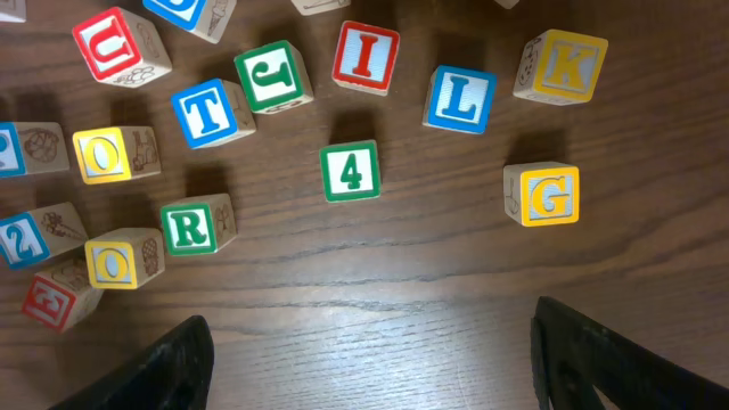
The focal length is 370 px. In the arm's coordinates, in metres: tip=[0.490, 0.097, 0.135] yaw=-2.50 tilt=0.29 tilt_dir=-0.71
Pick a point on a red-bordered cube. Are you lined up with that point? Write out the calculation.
Red-bordered cube: pixel (368, 47)
Where the gripper would land: (376, 227)
Gap right in the picture ≈ -0.004 m
Gap up in the picture ≈ 0.099 m
Picture right, in the arm's axes = (cos(yaw), sin(yaw)) = (cos(-2.50), sin(-2.50)) = (-0.801, -0.598)
Picture up, in the arm's axes = (-sin(yaw), cos(yaw)) = (0.598, -0.801)
Move = gap right × picture right + gap up × picture up = -0.004 × (-0.801, -0.598) + 0.099 × (0.598, -0.801) = (0.062, -0.077) m
Goal = tip + move = (0.490, 0.097) + (0.062, -0.077) = (0.552, 0.020) m
Distance to move = √(0.062² + (-0.077)²) = 0.099 m
Lined up (within 0.02 m)? 0.099 ≥ 0.02, so no
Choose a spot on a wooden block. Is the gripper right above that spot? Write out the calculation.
Wooden block: pixel (563, 57)
Where the gripper would land: (376, 227)
Gap right in the picture ≈ 0.092 m
Gap up in the picture ≈ 0.093 m
Picture right, in the arm's axes = (cos(yaw), sin(yaw)) = (cos(-2.50), sin(-2.50)) = (-0.801, -0.598)
Picture up, in the arm's axes = (-sin(yaw), cos(yaw)) = (0.598, -0.801)
Move = gap right × picture right + gap up × picture up = 0.092 × (-0.801, -0.598) + 0.093 × (0.598, -0.801) = (-0.018, -0.130) m
Goal = tip + move = (0.490, 0.097) + (-0.018, -0.130) = (0.472, -0.033) m
Distance to move = √((-0.018)² + (-0.130)²) = 0.131 m
Lined up (within 0.02 m)? 0.131 ≥ 0.02, so no
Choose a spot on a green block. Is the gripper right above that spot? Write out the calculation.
Green block: pixel (350, 164)
Where the gripper would land: (376, 227)
Gap right in the picture ≈ -0.014 m
Gap up in the picture ≈ 0.040 m
Picture right, in the arm's axes = (cos(yaw), sin(yaw)) = (cos(-2.50), sin(-2.50)) = (-0.801, -0.598)
Picture up, in the arm's axes = (-sin(yaw), cos(yaw)) = (0.598, -0.801)
Move = gap right × picture right + gap up × picture up = -0.014 × (-0.801, -0.598) + 0.040 × (0.598, -0.801) = (0.035, -0.024) m
Goal = tip + move = (0.490, 0.097) + (0.035, -0.024) = (0.525, 0.073) m
Distance to move = √(0.035² + (-0.024)²) = 0.042 m
Lined up (within 0.02 m)? 0.042 ≥ 0.02, so no
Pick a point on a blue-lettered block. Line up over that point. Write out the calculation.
Blue-lettered block: pixel (461, 91)
Where the gripper would land: (376, 227)
Gap right in the picture ≈ 0.044 m
Gap up in the picture ≈ 0.077 m
Picture right, in the arm's axes = (cos(yaw), sin(yaw)) = (cos(-2.50), sin(-2.50)) = (-0.801, -0.598)
Picture up, in the arm's axes = (-sin(yaw), cos(yaw)) = (0.598, -0.801)
Move = gap right × picture right + gap up × picture up = 0.044 × (-0.801, -0.598) + 0.077 × (0.598, -0.801) = (0.011, -0.088) m
Goal = tip + move = (0.490, 0.097) + (0.011, -0.088) = (0.501, 0.009) m
Distance to move = √(0.011² + (-0.088)²) = 0.089 m
Lined up to begin with (within 0.02 m)? 0.089 ≥ 0.02, so no
